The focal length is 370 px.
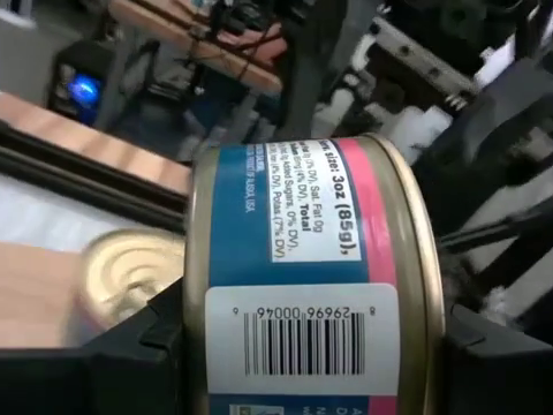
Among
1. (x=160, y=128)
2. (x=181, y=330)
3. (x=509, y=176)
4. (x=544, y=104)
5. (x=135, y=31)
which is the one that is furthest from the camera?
(x=160, y=128)

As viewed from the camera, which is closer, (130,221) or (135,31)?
(130,221)

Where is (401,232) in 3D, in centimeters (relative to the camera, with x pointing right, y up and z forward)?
(2.3, -0.5, 7.1)

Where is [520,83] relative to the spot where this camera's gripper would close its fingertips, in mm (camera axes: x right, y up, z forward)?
(110, 77, 70)

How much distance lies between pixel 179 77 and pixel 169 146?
0.858m

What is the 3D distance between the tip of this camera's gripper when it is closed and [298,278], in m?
0.044

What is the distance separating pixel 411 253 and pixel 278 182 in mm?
29

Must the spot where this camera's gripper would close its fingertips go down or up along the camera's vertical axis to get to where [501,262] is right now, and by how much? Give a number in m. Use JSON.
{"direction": "down", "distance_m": 0.059}

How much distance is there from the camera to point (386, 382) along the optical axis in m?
0.065

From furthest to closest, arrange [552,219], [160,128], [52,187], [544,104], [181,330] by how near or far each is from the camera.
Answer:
1. [160,128]
2. [552,219]
3. [52,187]
4. [544,104]
5. [181,330]

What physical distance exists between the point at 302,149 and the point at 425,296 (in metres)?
0.040

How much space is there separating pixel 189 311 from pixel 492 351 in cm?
4.9

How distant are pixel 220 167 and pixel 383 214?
0.118 feet

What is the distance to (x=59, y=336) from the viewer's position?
0.232 m

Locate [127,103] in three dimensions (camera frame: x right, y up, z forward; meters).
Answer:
(-0.887, 0.619, 2.156)

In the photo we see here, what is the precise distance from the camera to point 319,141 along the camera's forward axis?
91 mm

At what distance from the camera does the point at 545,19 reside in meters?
0.200

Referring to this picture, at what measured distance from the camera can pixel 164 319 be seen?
0.066m

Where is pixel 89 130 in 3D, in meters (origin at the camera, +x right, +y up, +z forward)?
(-0.291, 0.119, 0.559)

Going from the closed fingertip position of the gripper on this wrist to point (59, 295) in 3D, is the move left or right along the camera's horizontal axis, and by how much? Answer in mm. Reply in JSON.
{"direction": "left", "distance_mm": 159}

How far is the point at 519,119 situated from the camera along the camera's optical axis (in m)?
0.176

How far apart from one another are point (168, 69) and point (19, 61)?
39.63 inches

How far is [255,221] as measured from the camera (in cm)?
7.2

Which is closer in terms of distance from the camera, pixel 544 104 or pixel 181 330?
pixel 181 330

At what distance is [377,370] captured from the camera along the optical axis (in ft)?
0.212

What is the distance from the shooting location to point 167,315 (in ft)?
0.223

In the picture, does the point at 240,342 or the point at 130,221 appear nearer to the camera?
the point at 240,342
